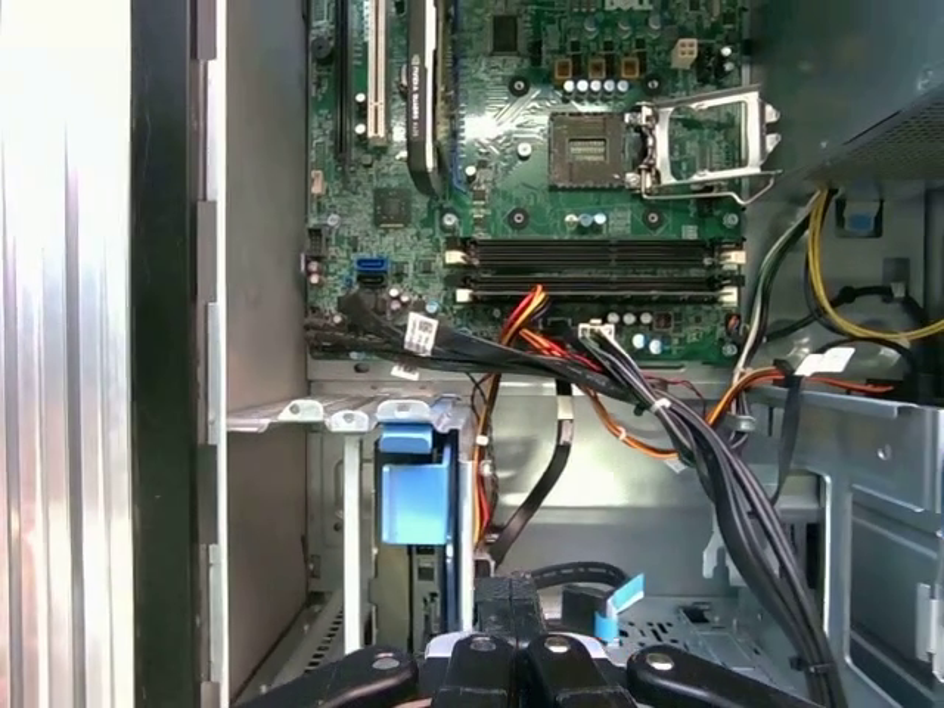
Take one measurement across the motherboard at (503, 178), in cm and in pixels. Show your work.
Actual size ≈ 23.0 cm
Edges: (311, 174), (731, 183)
Apparent size = √((731 - 311)² + (183 - 174)²) = 420 px
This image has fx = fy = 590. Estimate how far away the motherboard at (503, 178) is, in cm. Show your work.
Depth = focal length × actual size / apparent size = 590 × 23.0 / 420 = 32.3 cm
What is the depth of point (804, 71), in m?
0.274
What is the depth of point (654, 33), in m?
0.324
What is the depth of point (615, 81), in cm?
32.5
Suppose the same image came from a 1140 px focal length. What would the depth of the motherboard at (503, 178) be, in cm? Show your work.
Depth = focal length × actual size / apparent size = 1140 × 23.0 / 420 = 62.4 cm
